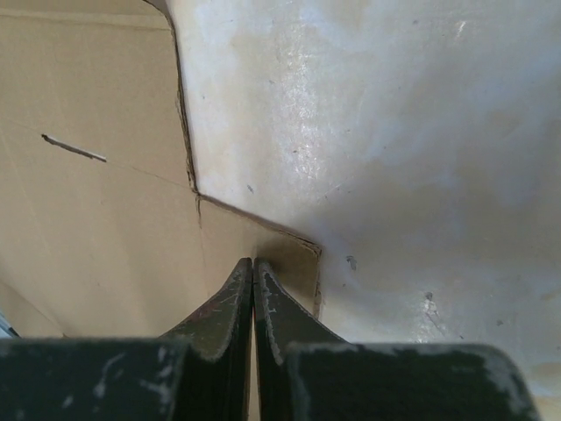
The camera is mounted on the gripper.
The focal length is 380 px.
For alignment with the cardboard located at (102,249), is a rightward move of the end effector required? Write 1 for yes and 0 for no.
0
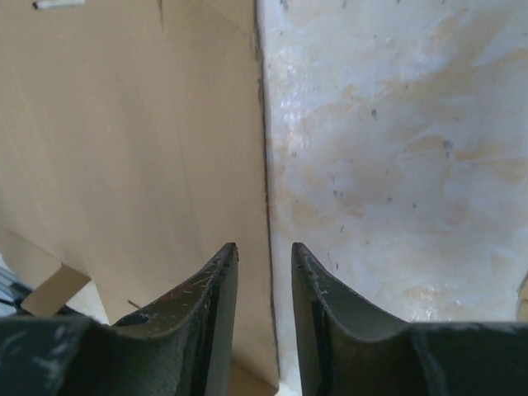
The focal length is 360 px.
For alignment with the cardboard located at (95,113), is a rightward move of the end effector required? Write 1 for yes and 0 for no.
0
